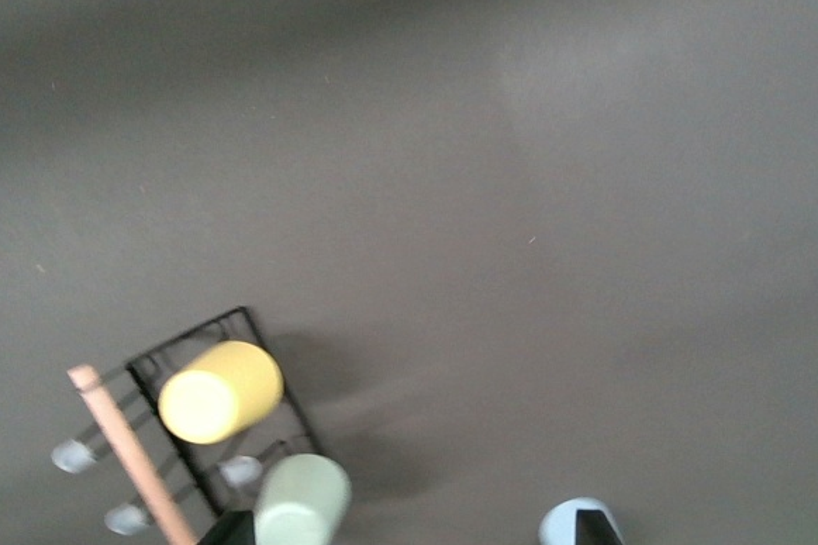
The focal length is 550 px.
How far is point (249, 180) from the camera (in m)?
0.520
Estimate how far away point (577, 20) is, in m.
0.510
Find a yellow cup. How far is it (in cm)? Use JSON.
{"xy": [228, 387], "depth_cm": 41.4}
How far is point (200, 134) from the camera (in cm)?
50.9
